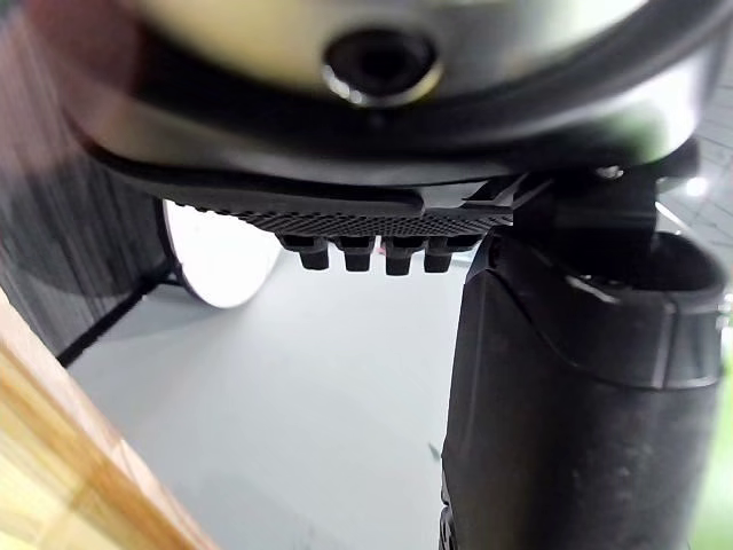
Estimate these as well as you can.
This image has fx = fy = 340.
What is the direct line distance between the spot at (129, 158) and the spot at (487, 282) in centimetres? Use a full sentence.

The segment joining the spot at (129, 158) and the spot at (487, 282) has a length of 6.5cm.

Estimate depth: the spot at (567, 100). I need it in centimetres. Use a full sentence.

From the look of it, the spot at (567, 100) is 4.1cm from the camera.

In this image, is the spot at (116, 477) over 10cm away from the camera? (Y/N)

Y

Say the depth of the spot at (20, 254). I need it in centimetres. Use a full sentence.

The distance between the camera and the spot at (20, 254) comes out to 75.6cm.

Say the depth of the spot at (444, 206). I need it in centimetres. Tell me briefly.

The spot at (444, 206) lies at roughly 6.6cm from the camera.

